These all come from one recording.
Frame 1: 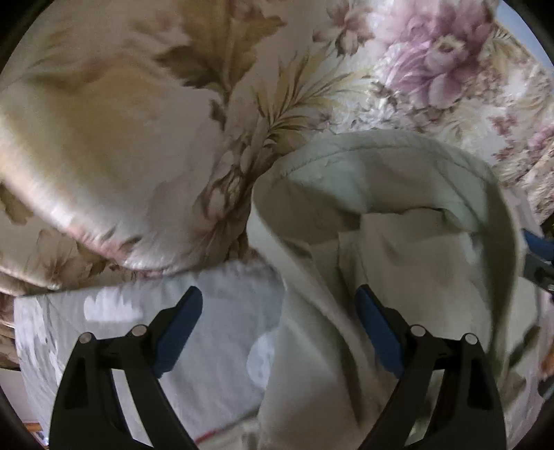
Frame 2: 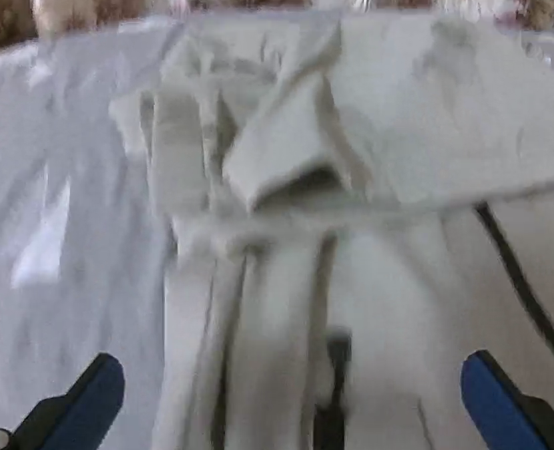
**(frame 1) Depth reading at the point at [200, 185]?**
0.133 m.

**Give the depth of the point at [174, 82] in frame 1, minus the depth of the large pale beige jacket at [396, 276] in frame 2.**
-0.119 m.

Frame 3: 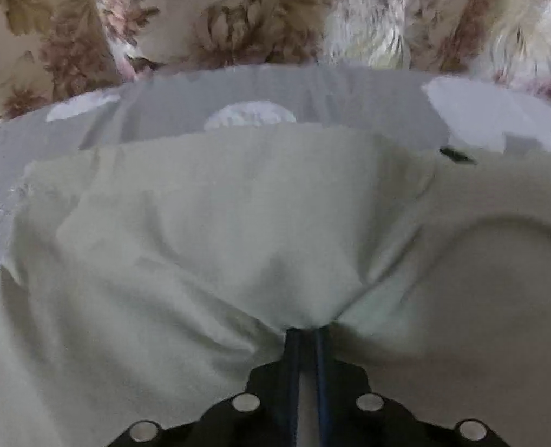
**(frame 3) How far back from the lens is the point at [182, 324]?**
0.128 m.

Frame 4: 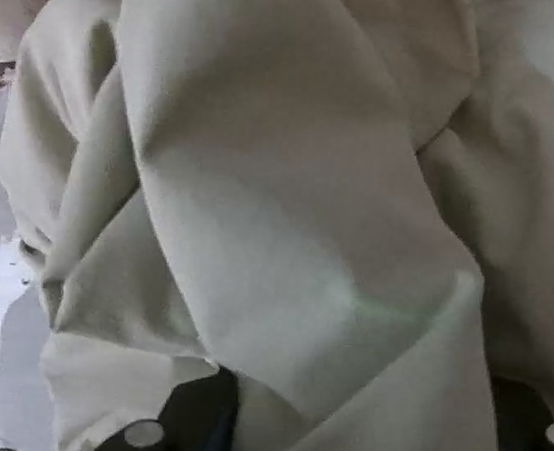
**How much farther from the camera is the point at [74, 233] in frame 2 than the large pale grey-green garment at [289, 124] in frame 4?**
0.123 m.

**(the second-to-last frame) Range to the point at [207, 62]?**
0.275 m.

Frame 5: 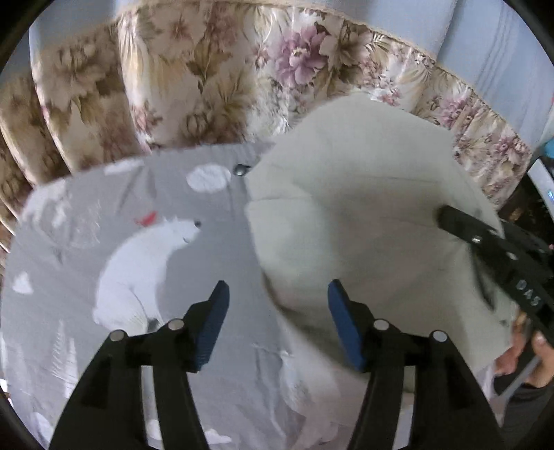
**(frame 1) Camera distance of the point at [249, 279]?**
0.150 m.

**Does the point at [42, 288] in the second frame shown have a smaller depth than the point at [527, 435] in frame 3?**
No.

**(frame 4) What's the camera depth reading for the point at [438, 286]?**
0.088 m.

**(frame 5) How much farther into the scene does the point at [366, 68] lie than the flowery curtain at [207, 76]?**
0.052 m.

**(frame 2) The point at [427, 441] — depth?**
0.145 m.

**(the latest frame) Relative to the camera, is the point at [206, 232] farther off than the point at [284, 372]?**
Yes.

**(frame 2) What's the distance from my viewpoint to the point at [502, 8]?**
0.536 m.

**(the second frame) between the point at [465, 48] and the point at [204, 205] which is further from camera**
The point at [465, 48].

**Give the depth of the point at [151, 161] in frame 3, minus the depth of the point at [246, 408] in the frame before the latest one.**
0.051 m.

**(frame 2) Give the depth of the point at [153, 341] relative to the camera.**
0.183 m.

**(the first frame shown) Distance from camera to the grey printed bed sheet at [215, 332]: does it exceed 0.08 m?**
Yes.

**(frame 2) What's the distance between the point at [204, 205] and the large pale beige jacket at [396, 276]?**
0.100 m.

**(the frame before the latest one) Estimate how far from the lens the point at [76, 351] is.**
0.137 m.

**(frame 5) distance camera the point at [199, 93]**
0.290 m.

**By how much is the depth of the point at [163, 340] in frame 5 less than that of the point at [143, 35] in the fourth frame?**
0.039 m.

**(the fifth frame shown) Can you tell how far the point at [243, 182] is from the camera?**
0.278 m.

